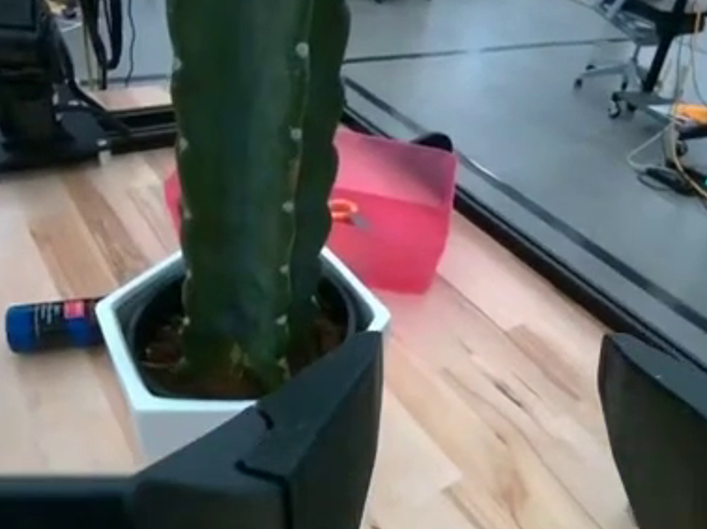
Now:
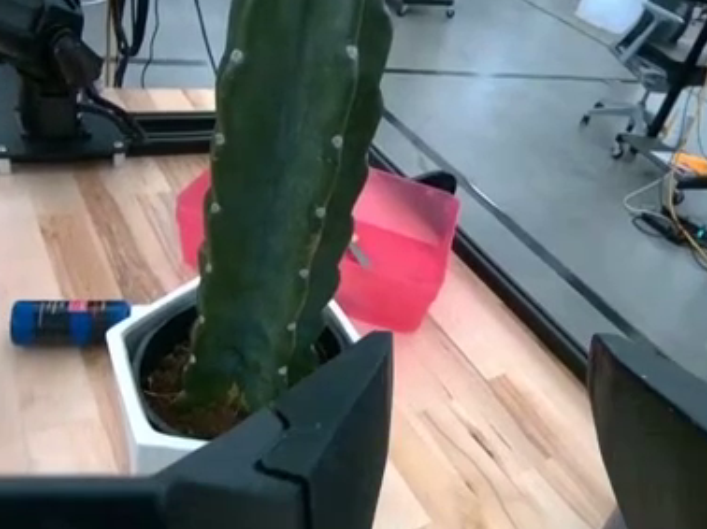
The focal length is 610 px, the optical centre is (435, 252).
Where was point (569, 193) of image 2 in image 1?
[571, 157]
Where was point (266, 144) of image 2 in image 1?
[226, 64]
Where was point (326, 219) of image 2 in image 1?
[303, 142]
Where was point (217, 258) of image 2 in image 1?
[195, 207]
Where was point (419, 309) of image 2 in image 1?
[427, 269]
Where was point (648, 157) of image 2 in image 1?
[646, 112]
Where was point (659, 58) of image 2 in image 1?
[646, 11]
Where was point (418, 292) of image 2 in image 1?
[423, 252]
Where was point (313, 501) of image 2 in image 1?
on the gripper
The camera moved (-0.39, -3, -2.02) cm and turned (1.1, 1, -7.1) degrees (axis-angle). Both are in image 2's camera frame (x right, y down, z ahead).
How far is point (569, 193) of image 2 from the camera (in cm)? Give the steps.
Same point in image 1: (571, 157)
Lens distortion: small
Corrected for the turn = (571, 157) rotated by (-1.1, -1, 7.1) degrees = (569, 186)
Shift in y = 186 − 193 = -7 px, too small to triangulate
Estimated depth ≈ 308.3 cm
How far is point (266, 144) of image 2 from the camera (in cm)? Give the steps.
Same point in image 1: (226, 64)
Lens distortion: small
Corrected for the turn = (226, 64) rotated by (-1.1, -1, 7.1) degrees = (240, 51)
Shift in y = 51 − 144 = -93 px
Pixels from centre = 51 − 252 = -201 px
Depth = (focal length × move down − pixels from centre × move ahead) ÷ shift = (610 × (-3) − (-201) × (-2.02)) ÷ (-93) = (-1830 − 406.02) ÷ (-93) = -2236.02 ÷ (-93) = 24.0 cm
